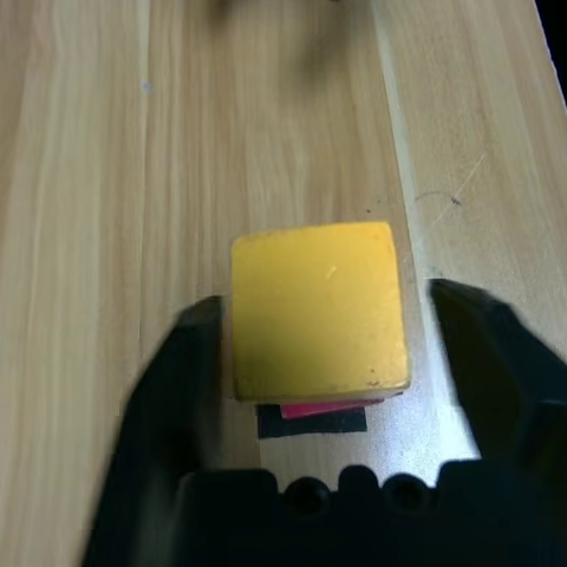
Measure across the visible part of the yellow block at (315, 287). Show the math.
True span ≈ 4.6 cm
Edge pixels: (312, 227), (322, 399)
Span in the image = √((322 - 312)² + (399 - 227)²) = 172 px
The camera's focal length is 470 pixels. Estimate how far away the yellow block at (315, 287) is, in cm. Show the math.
Distance = focal length × true span / span in the image = 470 × 4.6 / 172 = 12.6 cm
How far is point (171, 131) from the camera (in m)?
0.27
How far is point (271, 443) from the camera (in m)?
0.21
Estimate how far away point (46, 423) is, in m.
0.23
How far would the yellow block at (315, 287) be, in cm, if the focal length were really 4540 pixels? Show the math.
Distance = focal length × true span / span in the image = 4540 × 4.6 / 172 = 121.4 cm
